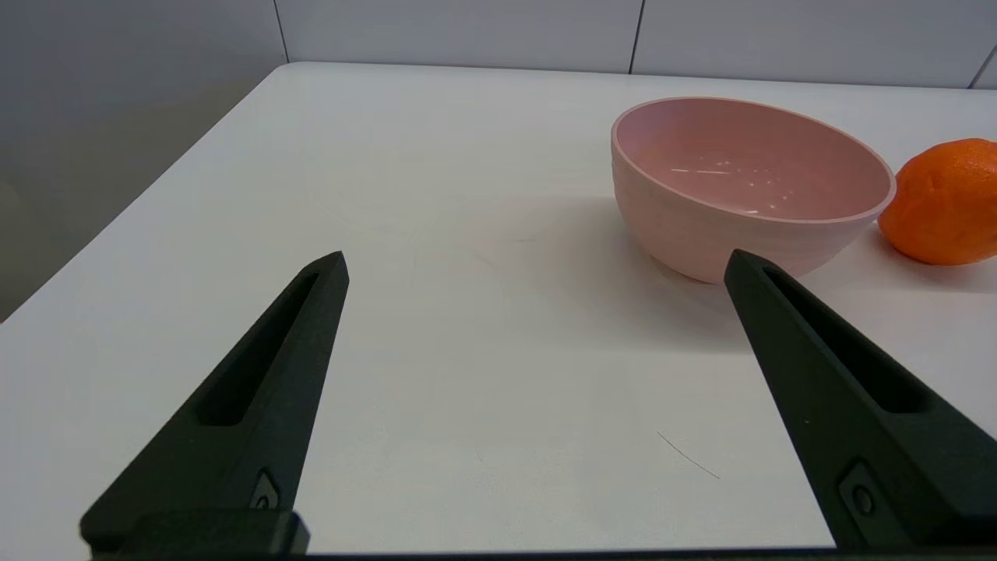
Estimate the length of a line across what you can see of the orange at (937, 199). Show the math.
Real size ≈ 7.3 cm
Endpoints: (937, 145), (937, 264)
Size in the image = 264 − 145 = 119 px
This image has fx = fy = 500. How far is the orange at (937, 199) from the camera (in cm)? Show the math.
Distance = focal length × real size ÷ size in the image = 500 × 7.3 ÷ 119 = 30.7 cm
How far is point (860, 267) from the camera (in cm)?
32.1
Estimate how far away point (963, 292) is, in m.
0.308
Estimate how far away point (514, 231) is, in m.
0.338
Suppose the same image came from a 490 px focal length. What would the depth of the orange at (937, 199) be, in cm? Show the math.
Distance = focal length × real size ÷ size in the image = 490 × 7.3 ÷ 119 = 30.1 cm
